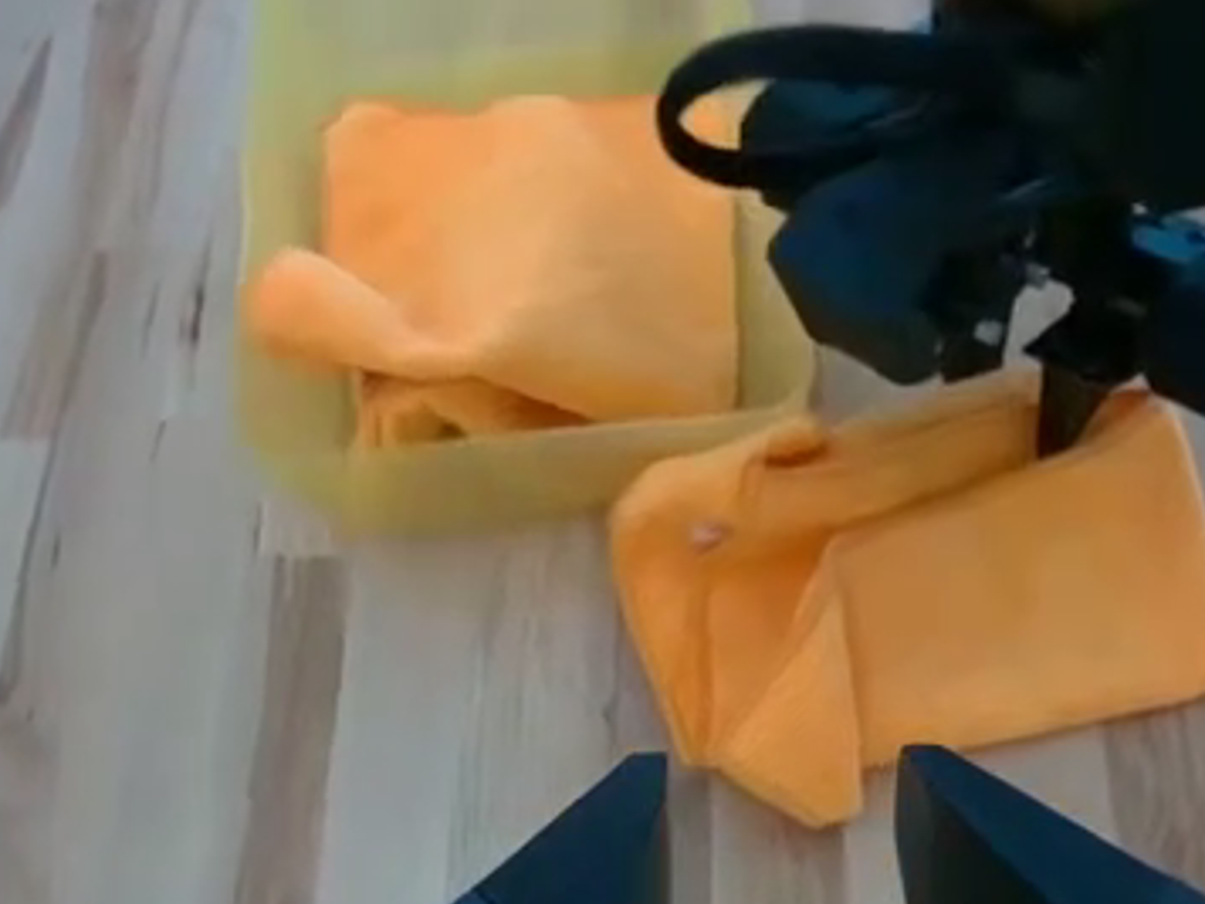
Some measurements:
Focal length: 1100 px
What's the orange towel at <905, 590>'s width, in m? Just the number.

0.112

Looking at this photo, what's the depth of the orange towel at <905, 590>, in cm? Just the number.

35.5

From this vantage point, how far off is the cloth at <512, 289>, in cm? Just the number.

37.3

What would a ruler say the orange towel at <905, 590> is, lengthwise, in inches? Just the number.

7.5

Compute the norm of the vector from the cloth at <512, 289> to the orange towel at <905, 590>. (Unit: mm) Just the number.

167

